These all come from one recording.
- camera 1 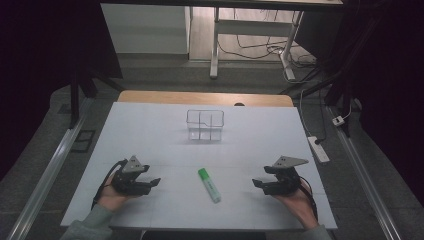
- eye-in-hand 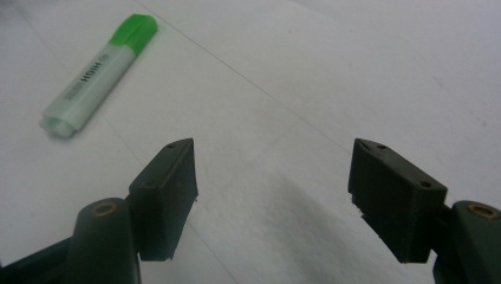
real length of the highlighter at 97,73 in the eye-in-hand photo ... 0.121 metres
